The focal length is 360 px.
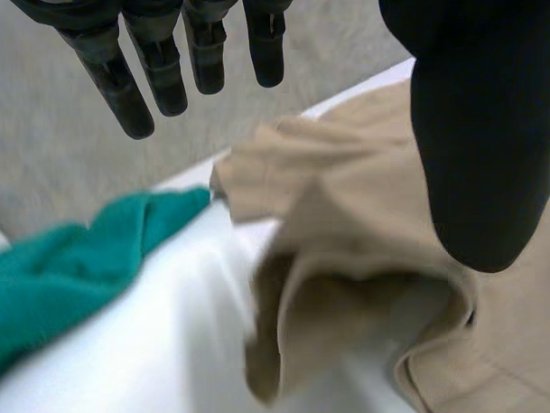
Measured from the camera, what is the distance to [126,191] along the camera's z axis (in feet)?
2.03

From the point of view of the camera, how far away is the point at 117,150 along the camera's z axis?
0.60m

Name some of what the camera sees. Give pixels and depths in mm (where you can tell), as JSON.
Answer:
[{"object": "green cloth", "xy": [59, 273], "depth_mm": 307}, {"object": "tan cloth", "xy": [365, 227]}]

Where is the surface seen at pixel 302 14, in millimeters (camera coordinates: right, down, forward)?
(48, -338, 624)

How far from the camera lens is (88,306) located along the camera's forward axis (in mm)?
293

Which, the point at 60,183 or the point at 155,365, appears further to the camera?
the point at 60,183

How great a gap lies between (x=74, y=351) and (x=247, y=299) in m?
0.14

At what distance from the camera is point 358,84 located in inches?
27.15

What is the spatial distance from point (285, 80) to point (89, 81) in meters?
0.33

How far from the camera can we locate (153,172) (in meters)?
0.62

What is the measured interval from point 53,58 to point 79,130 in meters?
0.11

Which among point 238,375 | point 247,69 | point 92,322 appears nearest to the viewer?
point 238,375

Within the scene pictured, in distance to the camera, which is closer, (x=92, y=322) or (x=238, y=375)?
(x=238, y=375)

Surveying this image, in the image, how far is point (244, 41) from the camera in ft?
1.99

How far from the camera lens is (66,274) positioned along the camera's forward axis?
30.7 centimetres

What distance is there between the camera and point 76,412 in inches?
8.34

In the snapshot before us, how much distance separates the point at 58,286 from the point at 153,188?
35.5 cm

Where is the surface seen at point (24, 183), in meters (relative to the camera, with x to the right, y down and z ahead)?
(-0.403, -0.038, 0.567)
